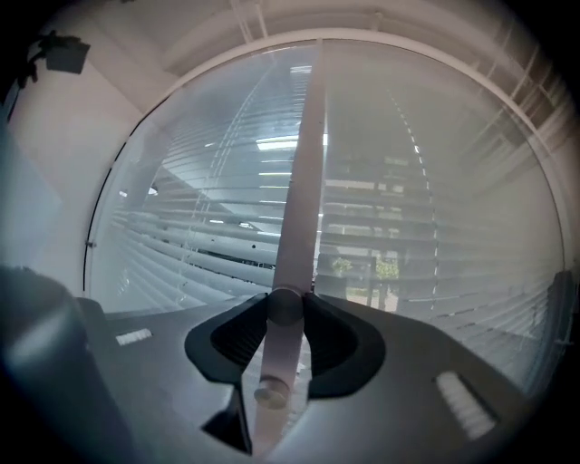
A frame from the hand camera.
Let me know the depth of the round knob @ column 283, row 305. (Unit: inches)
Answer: approximately 3.9 in
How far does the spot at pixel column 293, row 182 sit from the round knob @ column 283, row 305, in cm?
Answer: approximately 10.6 cm
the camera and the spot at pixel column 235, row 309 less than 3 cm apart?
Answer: no
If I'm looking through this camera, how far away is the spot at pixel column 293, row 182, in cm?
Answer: approximately 12.3 cm
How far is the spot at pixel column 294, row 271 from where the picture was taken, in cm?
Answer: approximately 10.8 cm
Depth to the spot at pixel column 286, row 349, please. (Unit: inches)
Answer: approximately 3.7 in
